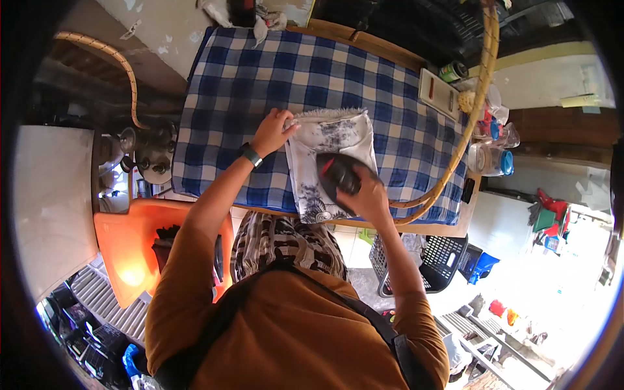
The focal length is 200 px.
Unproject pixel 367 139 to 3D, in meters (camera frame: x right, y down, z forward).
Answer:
(0.132, -0.138, 0.543)

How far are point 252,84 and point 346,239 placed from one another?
4.003 ft

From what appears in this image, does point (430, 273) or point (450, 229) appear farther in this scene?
point (430, 273)

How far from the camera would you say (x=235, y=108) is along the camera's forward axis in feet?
1.554

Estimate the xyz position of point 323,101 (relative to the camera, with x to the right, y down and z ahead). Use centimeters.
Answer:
(0.7, -23.8, 51.2)

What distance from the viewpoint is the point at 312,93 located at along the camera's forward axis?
0.501 metres

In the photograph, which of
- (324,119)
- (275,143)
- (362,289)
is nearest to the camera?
(275,143)

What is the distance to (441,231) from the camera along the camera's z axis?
73.9 centimetres

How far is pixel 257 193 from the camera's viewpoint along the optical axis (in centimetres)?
50.9

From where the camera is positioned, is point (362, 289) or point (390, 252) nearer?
point (390, 252)

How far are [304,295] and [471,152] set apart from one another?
86.3 cm

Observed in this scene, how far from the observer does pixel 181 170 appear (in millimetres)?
458

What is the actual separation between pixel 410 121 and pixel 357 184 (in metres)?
0.342

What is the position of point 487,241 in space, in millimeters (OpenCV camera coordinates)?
(1687, 532, 1452)

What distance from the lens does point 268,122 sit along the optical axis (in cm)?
42.8

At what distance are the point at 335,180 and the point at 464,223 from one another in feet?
2.405

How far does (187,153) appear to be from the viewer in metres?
0.463

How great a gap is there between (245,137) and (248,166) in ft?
0.479

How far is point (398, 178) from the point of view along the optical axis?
0.595 meters

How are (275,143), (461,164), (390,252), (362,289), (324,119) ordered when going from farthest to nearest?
(362,289), (461,164), (324,119), (275,143), (390,252)

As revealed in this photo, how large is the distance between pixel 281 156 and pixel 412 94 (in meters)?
0.464

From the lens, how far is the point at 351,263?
4.754 ft
